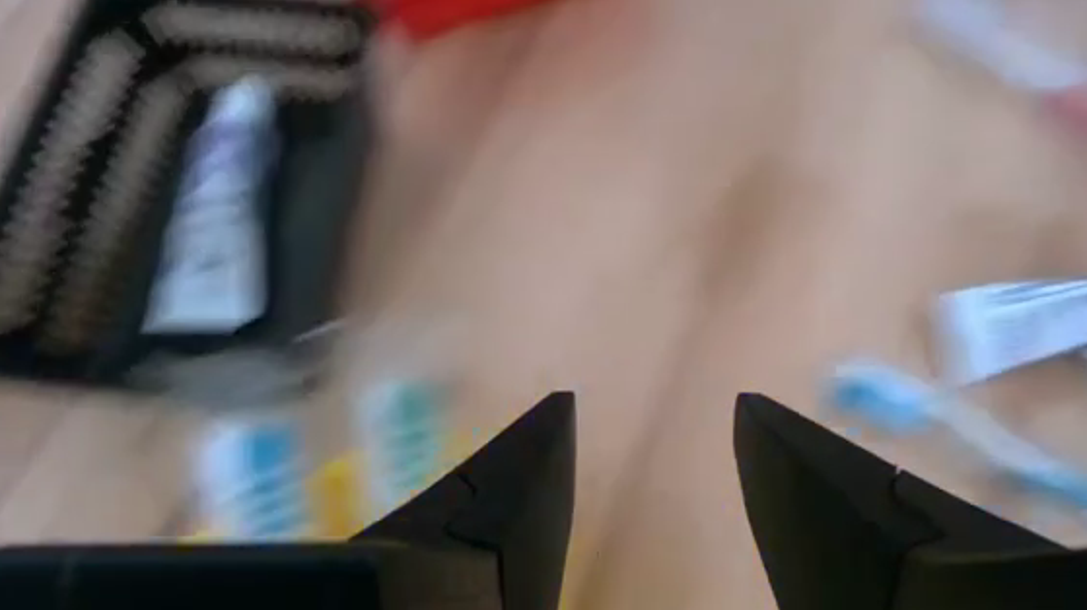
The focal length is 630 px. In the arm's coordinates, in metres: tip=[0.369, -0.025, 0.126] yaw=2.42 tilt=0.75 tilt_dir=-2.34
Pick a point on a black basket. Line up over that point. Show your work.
Black basket: at (201, 35)
Going straight down, the gripper lands at: (615, 508)
Offset right in the image ≈ -0.165 m
Offset up in the image ≈ 0.173 m
Image right, in the arm's axes = (cos(yaw), sin(yaw)) = (cos(2.42), sin(2.42)) = (-0.751, 0.661)
Image up, in the arm's axes = (-sin(yaw), cos(yaw)) = (-0.661, -0.751)
Move = offset right · image right + offset up · image up = -0.165 · (-0.751, 0.661) + 0.173 · (-0.661, -0.751) = (0.010, -0.239) m
New position = tip + move = (0.369, -0.025) + (0.010, -0.239) = (0.379, -0.264) m
Length of the move = √(0.010² + (-0.239)²) = 0.239 m
Lined up before moving (within 0.02 m)? 0.239 ≥ 0.02, so no
